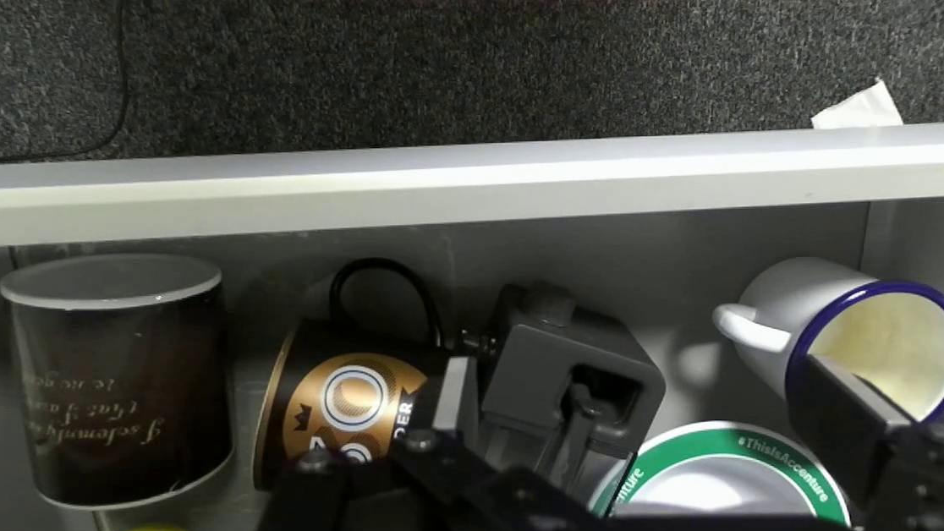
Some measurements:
In this image, which is closer: the green-rimmed dish or the dark mug @ (x=119, y=389)?
the dark mug
Tell me how far into the scene the black mug @ (x=343, y=396) sits, measured from the camera. Give it in cm.
26.6 cm
Need to know how long the dark mug @ (x=119, y=389) is before moving on. Give it in cm.
12.2 cm
